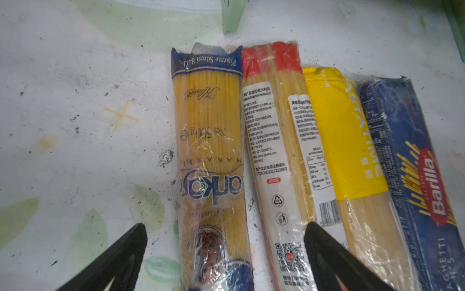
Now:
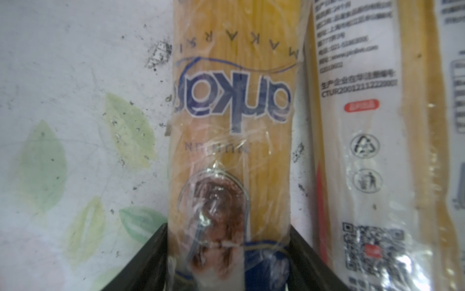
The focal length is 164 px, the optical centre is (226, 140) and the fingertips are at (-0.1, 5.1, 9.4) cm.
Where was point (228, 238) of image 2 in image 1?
[216, 262]
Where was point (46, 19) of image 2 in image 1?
[98, 145]
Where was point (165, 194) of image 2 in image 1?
[172, 244]
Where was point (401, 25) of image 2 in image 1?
[284, 141]
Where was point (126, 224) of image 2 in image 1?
[147, 270]
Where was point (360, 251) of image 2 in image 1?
[285, 259]
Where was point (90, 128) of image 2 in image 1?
[124, 208]
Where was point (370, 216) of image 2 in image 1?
[286, 238]
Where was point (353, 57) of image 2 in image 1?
[267, 157]
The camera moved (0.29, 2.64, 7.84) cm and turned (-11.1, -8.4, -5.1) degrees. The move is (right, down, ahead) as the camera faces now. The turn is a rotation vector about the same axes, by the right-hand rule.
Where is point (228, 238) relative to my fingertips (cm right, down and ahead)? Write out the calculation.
Match in image 1: (216, 262)
Lens distortion: small, but non-square pixels can throw off triangulation
Depth by eye ≈ 6.5 cm
Right of the camera ≈ 0.1 cm
Down from the camera ≈ 3.7 cm
Offset = (right, down, depth) − fingertips = (0.1, 3.7, 6.5) − (-0.1, 5.1, 9.4) = (0.2, -1.4, -2.9) cm
Between the fingers? no
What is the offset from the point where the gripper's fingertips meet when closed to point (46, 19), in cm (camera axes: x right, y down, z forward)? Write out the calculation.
Match in image 1: (98, 145)
Lens distortion: small
Without the rotation = (98, 145) rotated by (11.1, 8.4, 5.1) degrees = (132, 104)
Shift in x = 132 − 46 = 86 px
Pixels from centre = 132 − 226 = -94 px
Depth = (focal length × move right − pixels from centre × move ahead) / shift = (164 × 0.29 − (-94) × 7.84) / 86 = (47.56 − (-736.96)) / 86 = 784.52 / 86 = 9.1 cm
Right of the camera ≈ -10.1 cm
Down from the camera ≈ -6.3 cm
Offset = (right, down, depth) − fingertips = (-10.1, -6.3, 9.1) − (-0.1, 5.1, 9.4) = (-10.0, -11.4, -0.3) cm
Between the fingers? no
